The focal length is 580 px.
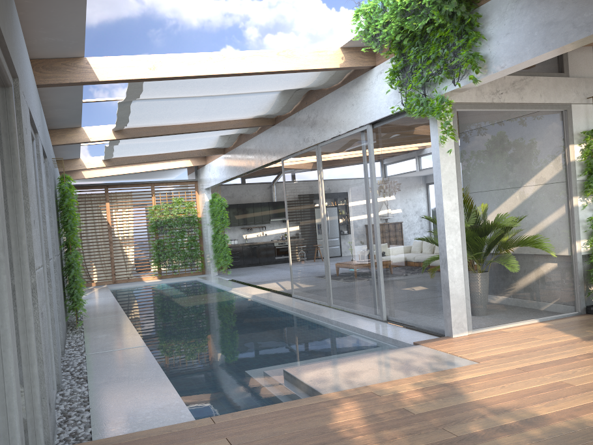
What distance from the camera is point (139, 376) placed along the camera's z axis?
589cm

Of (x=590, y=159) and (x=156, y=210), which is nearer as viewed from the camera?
(x=590, y=159)

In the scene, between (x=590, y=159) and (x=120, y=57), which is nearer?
(x=120, y=57)

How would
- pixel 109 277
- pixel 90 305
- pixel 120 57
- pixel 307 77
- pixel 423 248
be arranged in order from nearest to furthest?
pixel 120 57 < pixel 423 248 < pixel 307 77 < pixel 90 305 < pixel 109 277

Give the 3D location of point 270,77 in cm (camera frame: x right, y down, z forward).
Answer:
(-36, -200, 803)

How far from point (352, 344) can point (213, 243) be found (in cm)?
1165

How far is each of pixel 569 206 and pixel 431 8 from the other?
323cm

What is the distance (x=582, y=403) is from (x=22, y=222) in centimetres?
394

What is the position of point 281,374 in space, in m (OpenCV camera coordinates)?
(-0.15, 1.54, 5.80)

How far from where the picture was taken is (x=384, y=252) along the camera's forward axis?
26.1 feet

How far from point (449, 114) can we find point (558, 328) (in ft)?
9.05

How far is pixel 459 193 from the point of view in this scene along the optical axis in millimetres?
6549

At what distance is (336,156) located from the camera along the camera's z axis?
901cm

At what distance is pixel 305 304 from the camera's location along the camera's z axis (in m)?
10.2

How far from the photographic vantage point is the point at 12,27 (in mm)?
3531

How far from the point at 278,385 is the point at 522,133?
4.18 meters

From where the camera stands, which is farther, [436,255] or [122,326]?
[122,326]

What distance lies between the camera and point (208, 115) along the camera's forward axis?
1010cm

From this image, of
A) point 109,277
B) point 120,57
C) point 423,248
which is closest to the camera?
point 120,57

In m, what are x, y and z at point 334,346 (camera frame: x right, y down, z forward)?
(0.46, 1.49, 6.92)

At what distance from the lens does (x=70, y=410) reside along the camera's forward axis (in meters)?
4.91

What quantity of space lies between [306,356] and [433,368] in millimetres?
1718

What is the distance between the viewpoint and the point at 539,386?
4.47 meters
